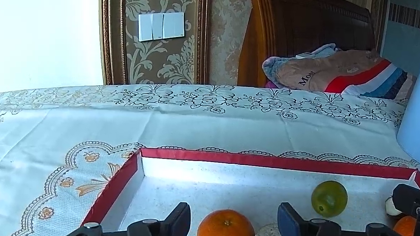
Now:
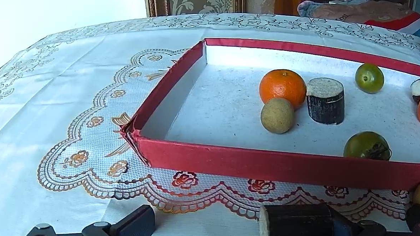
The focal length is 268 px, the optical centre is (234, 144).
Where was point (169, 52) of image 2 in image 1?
[108, 149]
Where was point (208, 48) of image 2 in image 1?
[144, 161]
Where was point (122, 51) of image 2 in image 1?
[60, 140]
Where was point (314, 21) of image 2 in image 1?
[277, 94]
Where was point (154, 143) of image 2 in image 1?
out of view
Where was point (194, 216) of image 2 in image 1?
out of view
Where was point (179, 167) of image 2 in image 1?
out of view
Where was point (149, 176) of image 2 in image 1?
out of view
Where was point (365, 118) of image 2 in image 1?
out of view
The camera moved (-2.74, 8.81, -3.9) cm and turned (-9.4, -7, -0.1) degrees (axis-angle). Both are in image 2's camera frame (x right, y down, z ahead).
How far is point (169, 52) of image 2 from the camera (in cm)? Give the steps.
Same point in image 1: (108, 149)
Lens distortion: too large to triangulate
Depth by eye: about 37.3 cm
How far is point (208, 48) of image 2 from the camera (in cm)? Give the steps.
Same point in image 1: (144, 161)
Lens distortion: too large to triangulate
Depth by eye: about 31.1 cm
